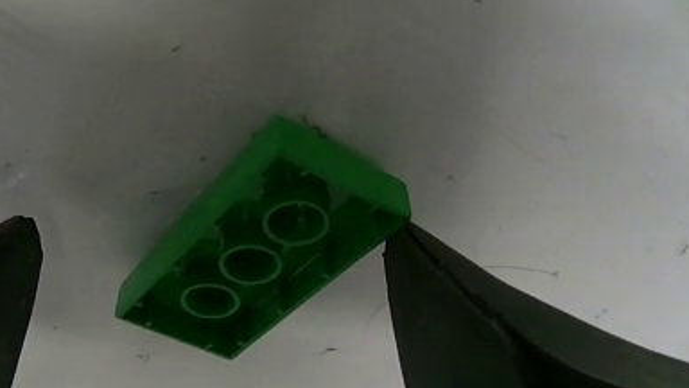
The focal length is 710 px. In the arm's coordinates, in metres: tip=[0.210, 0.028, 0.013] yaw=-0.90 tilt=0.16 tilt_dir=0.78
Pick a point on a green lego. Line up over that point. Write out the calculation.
Green lego: pixel (302, 205)
Going straight down, the gripper lands at: (211, 232)
Offset right in the image ≈ 0.018 m
Offset up in the image ≈ 0.013 m
Image right, in the arm's axes = (cos(yaw), sin(yaw)) = (cos(-0.90), sin(-0.90)) = (0.622, -0.783)
Image up, in the arm's axes = (-sin(yaw), cos(yaw)) = (0.783, 0.622)
Move = offset right × image right + offset up × image up = 0.018 × (0.622, -0.783) + 0.013 × (0.783, 0.622) = (0.021, -0.006) m
New position = tip + move = (0.210, 0.028) + (0.021, -0.006) = (0.231, 0.022) m
Distance to move = √(0.021² + (-0.006)²) = 0.022 m
Lined up already (within 0.02 m)? 0.022 ≥ 0.02, so no
